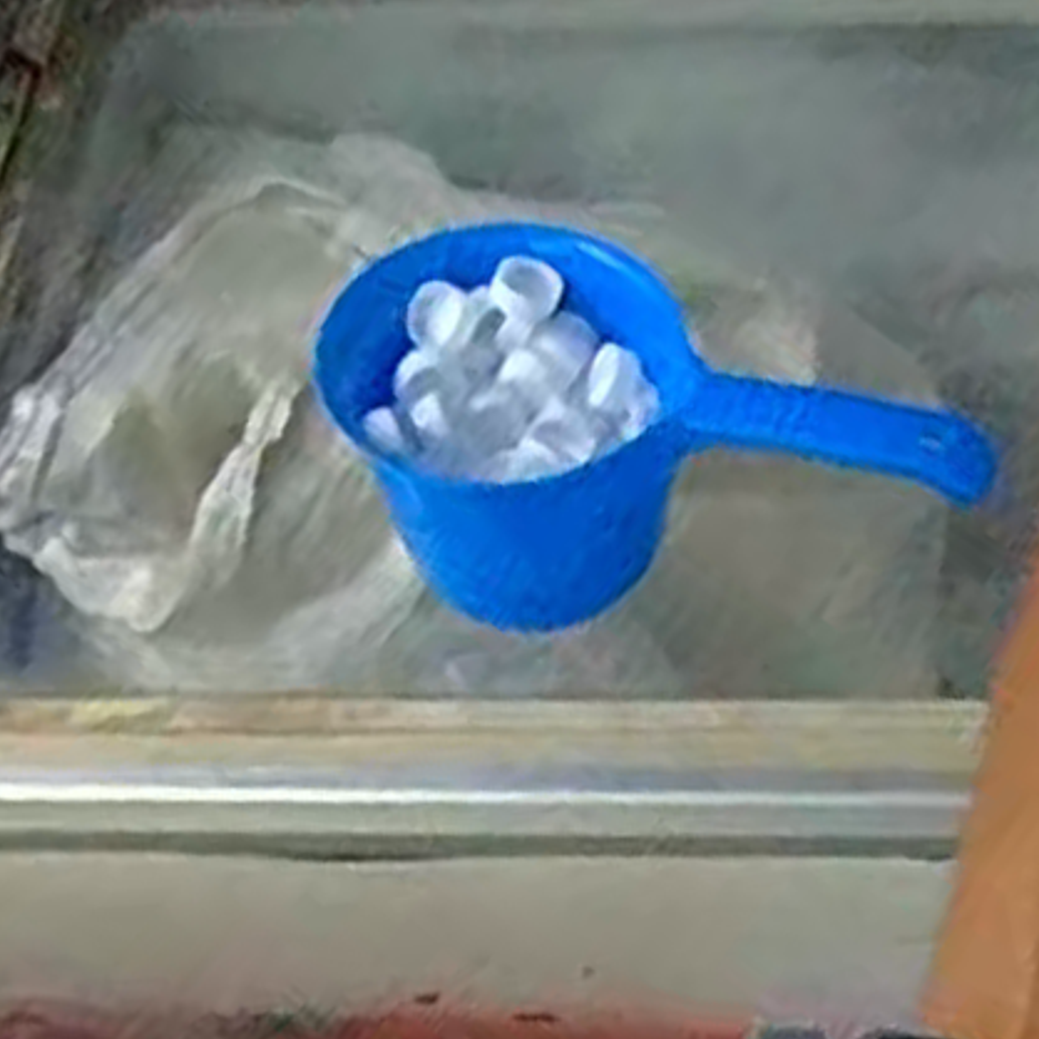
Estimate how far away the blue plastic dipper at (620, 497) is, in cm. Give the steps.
Edges: (426, 587), (968, 419)
True span: about 23.9 cm
Span in pixels = sqrt((968 - 426)^2 + (587 - 419)^2) = 567 px
Focal length: about 1780 px
Depth = focal length * true span / span in pixels = 1780 * 23.9 / 567 = 75.0 cm
